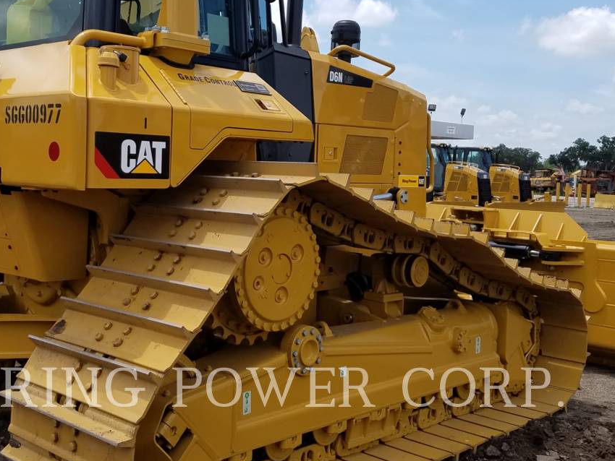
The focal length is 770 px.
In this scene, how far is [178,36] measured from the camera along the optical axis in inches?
142

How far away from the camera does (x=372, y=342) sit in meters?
4.45

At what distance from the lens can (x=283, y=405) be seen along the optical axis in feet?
12.6

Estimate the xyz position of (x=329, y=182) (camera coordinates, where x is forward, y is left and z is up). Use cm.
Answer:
(355, -10, 22)

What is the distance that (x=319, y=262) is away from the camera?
397cm

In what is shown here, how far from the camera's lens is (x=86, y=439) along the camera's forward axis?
305 cm

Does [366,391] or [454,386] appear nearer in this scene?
[366,391]

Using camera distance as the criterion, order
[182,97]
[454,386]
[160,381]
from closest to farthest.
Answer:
1. [160,381]
2. [182,97]
3. [454,386]

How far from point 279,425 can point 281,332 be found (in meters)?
0.45

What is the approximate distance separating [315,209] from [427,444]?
1706 mm

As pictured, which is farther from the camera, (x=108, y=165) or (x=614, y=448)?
(x=614, y=448)

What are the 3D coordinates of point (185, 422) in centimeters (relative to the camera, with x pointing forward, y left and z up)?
(335, 53, -83)

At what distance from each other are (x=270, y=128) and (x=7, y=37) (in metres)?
1.60

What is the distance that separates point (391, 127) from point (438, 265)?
113cm

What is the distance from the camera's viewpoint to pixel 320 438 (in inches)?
164

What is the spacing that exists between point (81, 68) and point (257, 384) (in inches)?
66.1

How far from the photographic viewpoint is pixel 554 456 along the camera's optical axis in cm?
482

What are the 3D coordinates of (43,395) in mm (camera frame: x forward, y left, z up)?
(3235, 1116, -698)

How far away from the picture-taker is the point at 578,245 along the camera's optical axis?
6.75 m

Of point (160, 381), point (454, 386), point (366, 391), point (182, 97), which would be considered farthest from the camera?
point (454, 386)

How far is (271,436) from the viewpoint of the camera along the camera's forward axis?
12.4 ft

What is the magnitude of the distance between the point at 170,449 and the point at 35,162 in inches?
54.0

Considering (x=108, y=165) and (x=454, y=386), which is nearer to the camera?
(x=108, y=165)
